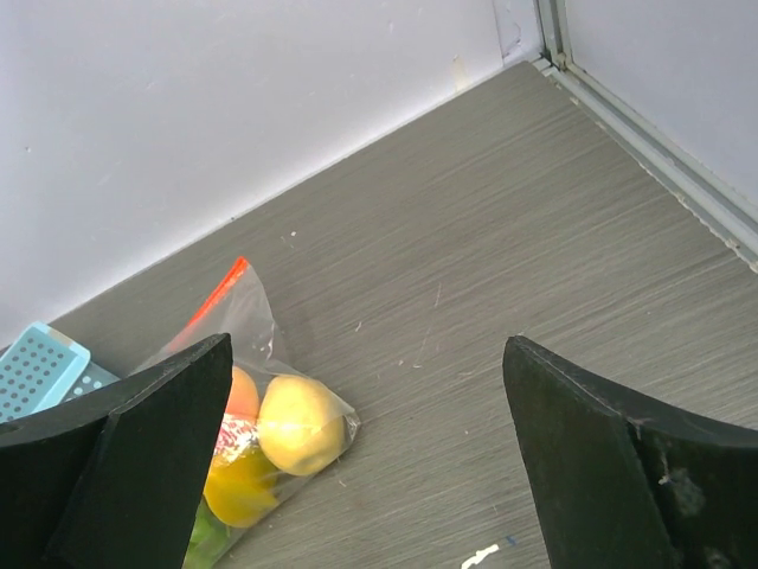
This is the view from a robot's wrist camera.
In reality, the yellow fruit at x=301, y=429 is 2.7 in wide.
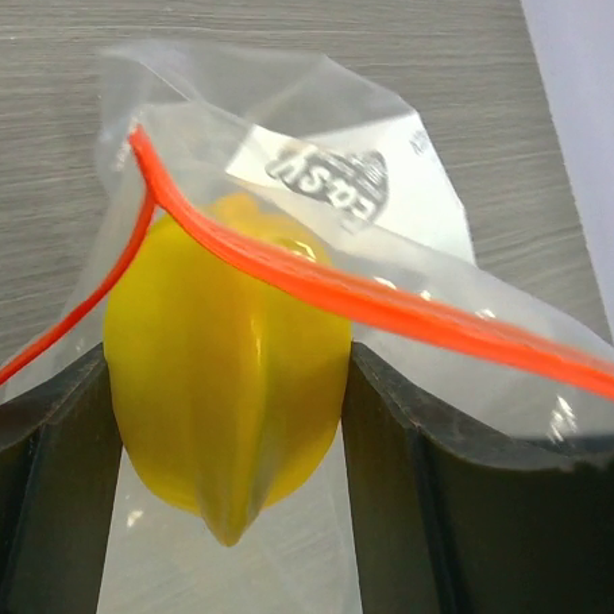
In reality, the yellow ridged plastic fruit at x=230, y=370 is 2.4 in wide.
